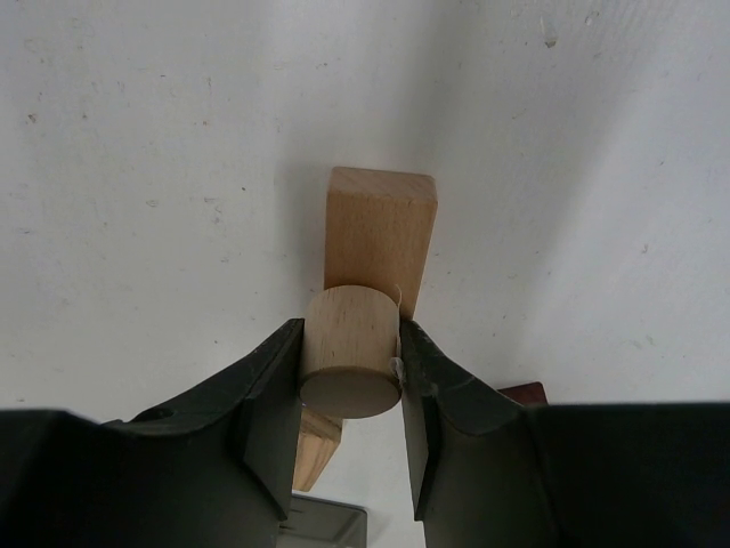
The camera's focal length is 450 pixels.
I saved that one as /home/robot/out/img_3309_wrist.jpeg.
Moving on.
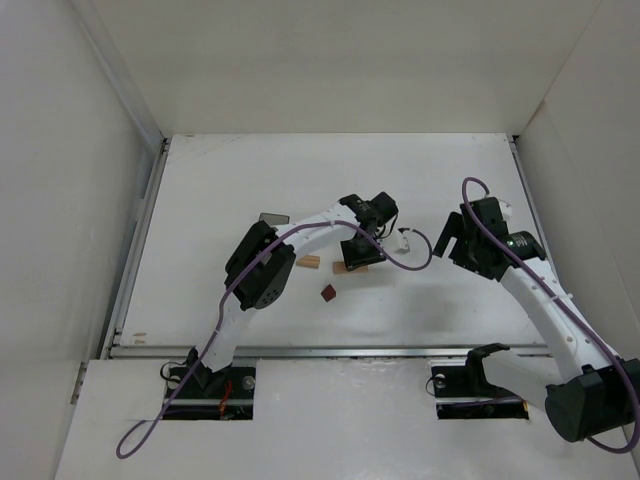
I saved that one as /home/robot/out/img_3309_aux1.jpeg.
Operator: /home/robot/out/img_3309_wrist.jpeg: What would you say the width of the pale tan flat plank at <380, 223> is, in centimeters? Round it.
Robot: around 3 cm
